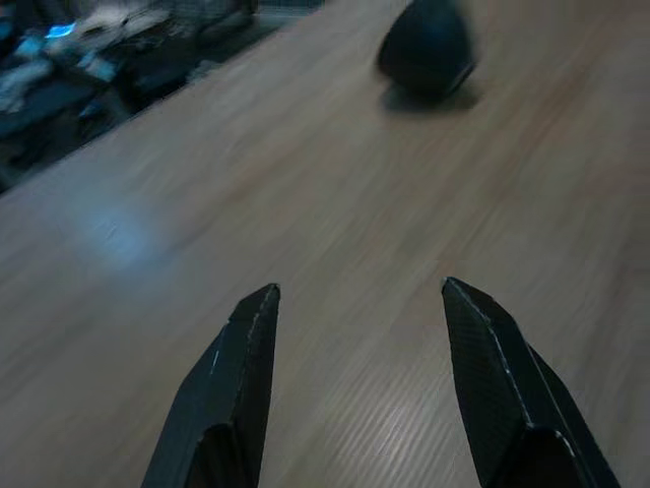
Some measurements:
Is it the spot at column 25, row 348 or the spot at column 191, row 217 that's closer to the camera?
The spot at column 25, row 348
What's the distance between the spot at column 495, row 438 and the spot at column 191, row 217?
30.7 centimeters
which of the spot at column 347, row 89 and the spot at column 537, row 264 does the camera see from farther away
The spot at column 347, row 89
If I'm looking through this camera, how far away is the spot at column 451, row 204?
29.5 centimeters
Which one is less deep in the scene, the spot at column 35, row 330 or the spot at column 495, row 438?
The spot at column 495, row 438
